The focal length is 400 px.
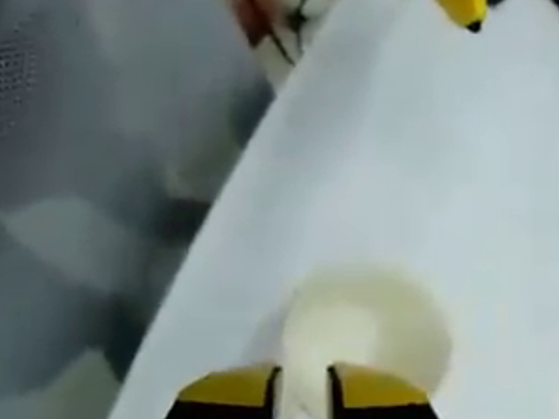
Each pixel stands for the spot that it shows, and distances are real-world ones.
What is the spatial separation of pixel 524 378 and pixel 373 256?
15.0cm

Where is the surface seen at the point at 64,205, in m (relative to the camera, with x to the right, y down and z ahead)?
(-0.127, -0.001, 0.212)

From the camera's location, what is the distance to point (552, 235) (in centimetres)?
26.7

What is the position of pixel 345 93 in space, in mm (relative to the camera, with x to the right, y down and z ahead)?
(50, -89, 292)

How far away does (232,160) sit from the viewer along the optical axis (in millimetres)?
306

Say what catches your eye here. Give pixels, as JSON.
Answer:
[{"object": "grey mesh chair", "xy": [15, 260]}]

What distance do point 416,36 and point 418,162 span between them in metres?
0.127

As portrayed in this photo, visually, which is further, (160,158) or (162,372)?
(160,158)

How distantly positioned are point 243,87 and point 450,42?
195mm

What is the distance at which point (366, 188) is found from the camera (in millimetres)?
270

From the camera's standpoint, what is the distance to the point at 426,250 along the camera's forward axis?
0.847 ft

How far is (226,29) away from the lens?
0.817 ft

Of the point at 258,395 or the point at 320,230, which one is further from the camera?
the point at 320,230

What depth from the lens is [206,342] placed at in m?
0.233

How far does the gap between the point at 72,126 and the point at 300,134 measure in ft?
0.504

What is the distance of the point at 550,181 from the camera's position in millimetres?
282

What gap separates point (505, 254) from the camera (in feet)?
0.855

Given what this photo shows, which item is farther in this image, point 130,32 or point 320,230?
point 320,230
